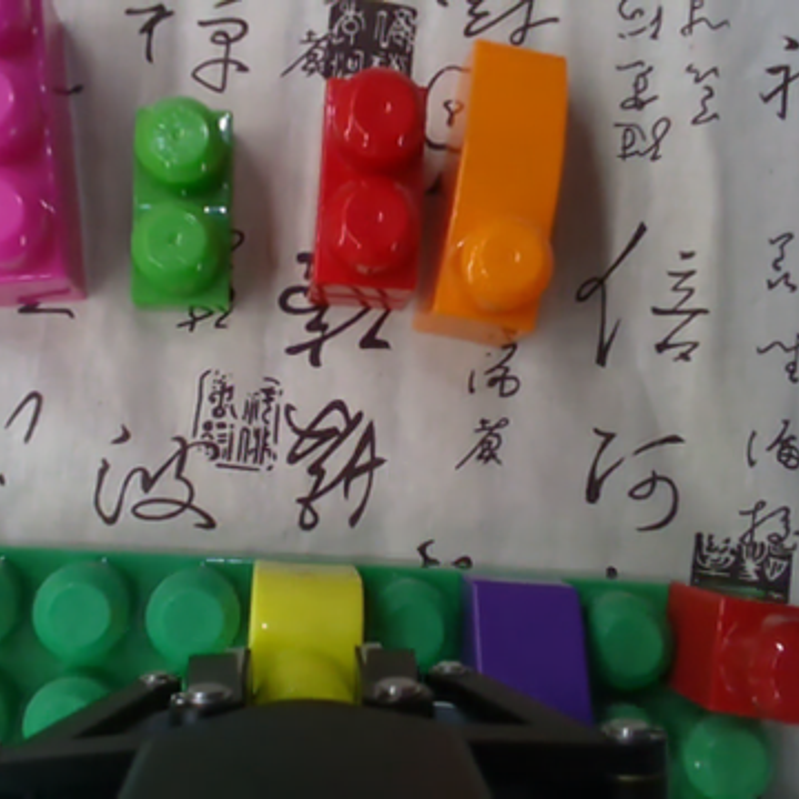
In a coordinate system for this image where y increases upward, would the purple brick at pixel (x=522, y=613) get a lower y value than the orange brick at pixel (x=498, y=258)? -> yes
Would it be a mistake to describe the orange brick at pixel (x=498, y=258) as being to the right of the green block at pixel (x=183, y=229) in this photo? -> no
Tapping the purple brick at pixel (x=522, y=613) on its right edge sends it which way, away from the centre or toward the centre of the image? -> toward the centre
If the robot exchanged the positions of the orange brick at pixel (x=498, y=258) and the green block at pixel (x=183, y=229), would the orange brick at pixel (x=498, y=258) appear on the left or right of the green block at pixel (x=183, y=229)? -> left
